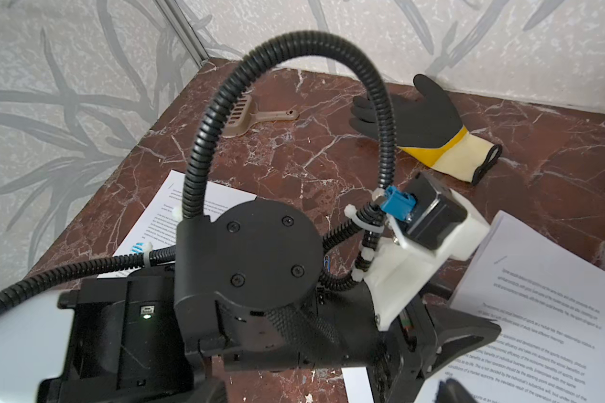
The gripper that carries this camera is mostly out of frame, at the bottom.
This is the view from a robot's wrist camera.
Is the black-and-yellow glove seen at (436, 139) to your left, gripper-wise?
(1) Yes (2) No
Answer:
2
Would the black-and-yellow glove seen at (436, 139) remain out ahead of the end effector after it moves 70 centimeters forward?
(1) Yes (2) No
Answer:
2
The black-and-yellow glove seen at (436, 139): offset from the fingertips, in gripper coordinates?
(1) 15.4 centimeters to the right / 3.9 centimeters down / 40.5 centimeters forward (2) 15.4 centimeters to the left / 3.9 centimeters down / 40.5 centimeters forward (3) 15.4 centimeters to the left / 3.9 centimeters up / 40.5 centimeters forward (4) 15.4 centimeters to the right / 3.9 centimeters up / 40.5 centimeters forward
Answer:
1
